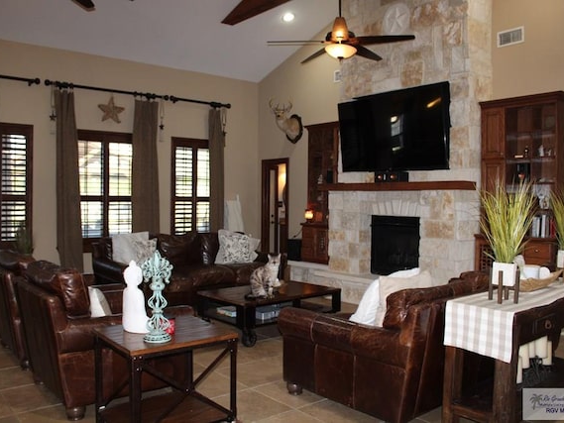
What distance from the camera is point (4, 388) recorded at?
400 cm

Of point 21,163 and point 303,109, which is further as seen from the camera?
point 303,109

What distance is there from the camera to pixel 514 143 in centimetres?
639

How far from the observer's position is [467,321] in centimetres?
300

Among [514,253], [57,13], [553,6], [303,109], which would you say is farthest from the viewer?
[303,109]

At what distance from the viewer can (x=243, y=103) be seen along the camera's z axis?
10403mm

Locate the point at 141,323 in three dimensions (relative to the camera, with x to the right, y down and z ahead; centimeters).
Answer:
(-88, 70, 323)

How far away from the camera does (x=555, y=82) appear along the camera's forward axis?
6137mm

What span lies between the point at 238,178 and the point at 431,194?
4.61 metres

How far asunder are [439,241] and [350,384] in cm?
360

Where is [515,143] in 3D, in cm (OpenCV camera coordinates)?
(288, -84, 639)

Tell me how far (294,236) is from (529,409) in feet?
21.6

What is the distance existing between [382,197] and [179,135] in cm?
400

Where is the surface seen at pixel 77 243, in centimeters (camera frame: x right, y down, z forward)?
(-321, 50, 813)

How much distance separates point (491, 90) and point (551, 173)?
1.36 meters

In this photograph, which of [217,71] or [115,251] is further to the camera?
[217,71]

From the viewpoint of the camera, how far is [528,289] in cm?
337

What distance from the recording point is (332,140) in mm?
8629

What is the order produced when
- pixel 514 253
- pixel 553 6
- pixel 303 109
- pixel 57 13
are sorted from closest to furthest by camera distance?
pixel 514 253
pixel 553 6
pixel 57 13
pixel 303 109

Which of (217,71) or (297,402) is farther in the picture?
(217,71)

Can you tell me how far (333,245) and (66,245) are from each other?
4145 millimetres

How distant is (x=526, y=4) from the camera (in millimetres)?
6366

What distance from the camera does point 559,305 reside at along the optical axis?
3.22 meters
